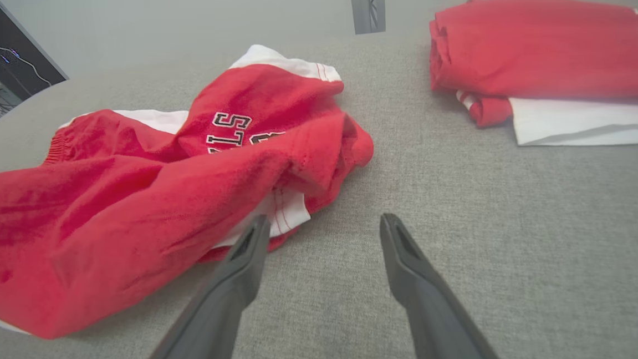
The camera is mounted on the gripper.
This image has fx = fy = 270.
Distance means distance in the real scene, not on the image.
How far is it from point <276, 218> over to point <556, 335>?
0.131 meters
What depth does the camera see point <28, 148> at?
0.321 meters
distance camera point <291, 71>
0.203 meters
